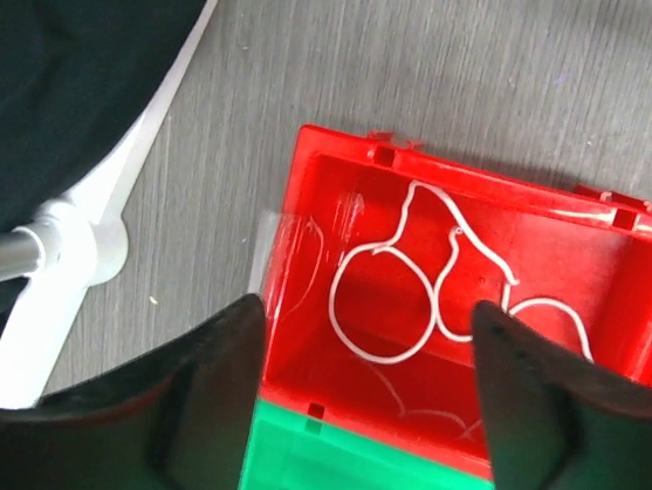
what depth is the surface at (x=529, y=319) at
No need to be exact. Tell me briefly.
The camera is separated from the surface at (x=529, y=319) by 26 centimeters.
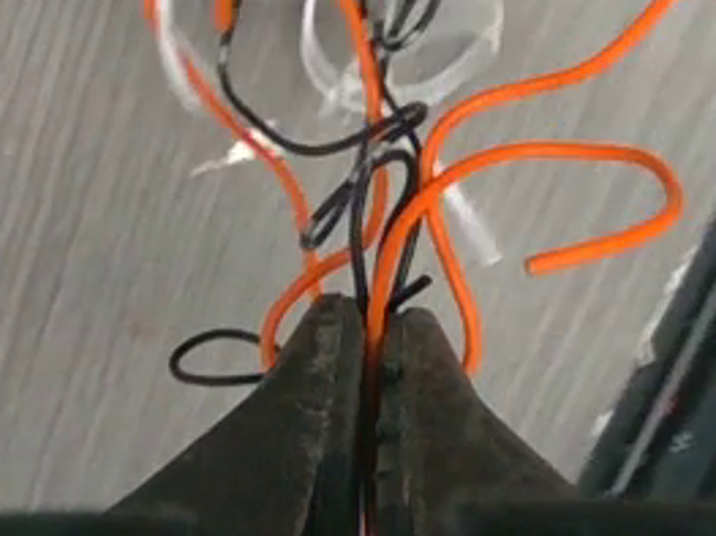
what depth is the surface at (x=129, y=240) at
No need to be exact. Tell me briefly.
The camera is separated from the surface at (x=129, y=240) by 26 centimeters.
